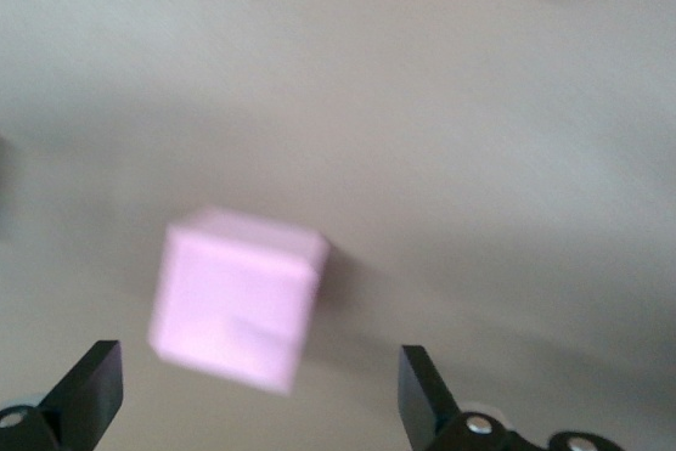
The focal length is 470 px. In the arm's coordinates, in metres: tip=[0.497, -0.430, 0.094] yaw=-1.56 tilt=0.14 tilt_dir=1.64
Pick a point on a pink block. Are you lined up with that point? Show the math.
Pink block: at (240, 275)
Spot straight below the gripper: (278, 329)
Offset right in the picture ≈ -0.016 m
Offset up in the picture ≈ 0.023 m
Picture right, in the arm's axes = (cos(yaw), sin(yaw)) = (cos(-1.56), sin(-1.56)) = (0.011, -1.000)
Picture up, in the arm's axes = (-sin(yaw), cos(yaw)) = (1.000, 0.011)
Move = offset right × picture right + offset up × picture up = -0.016 × (0.011, -1.000) + 0.023 × (1.000, 0.011) = (0.023, 0.016) m
New position = tip + move = (0.497, -0.430) + (0.023, 0.016) = (0.520, -0.414) m
Distance to move = √(0.023² + 0.016²) = 0.028 m
Lined up (within 0.02 m)? 0.028 ≥ 0.02, so no
